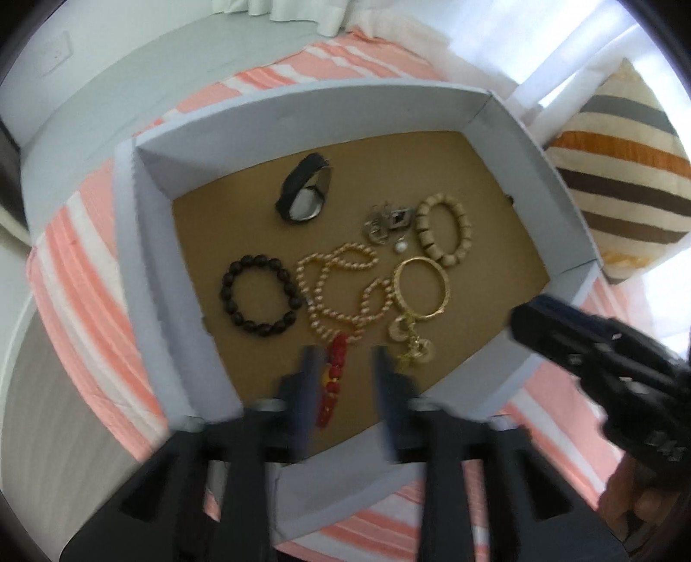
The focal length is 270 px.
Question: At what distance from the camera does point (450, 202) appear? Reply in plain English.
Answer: Its depth is about 300 millimetres.

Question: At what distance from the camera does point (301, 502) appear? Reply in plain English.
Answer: Its depth is about 126 millimetres.

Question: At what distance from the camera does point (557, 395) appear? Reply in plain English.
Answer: Its depth is about 286 millimetres.

